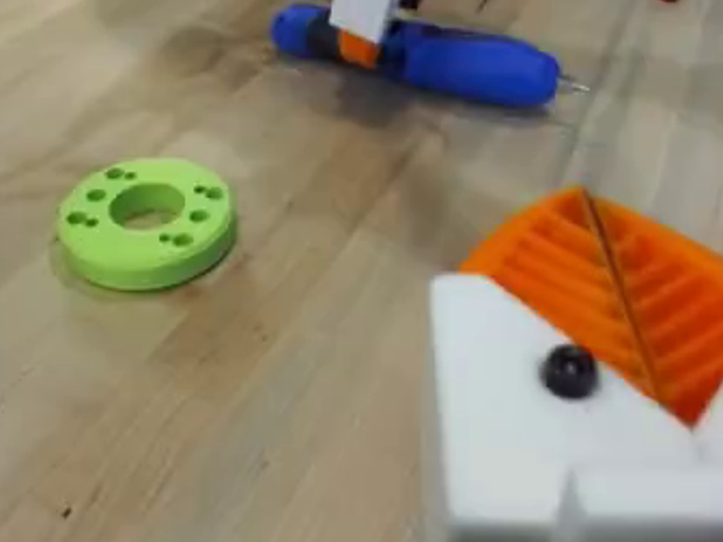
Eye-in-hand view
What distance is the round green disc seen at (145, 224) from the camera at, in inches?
16.5 inches

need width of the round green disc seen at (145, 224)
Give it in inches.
3.4 inches

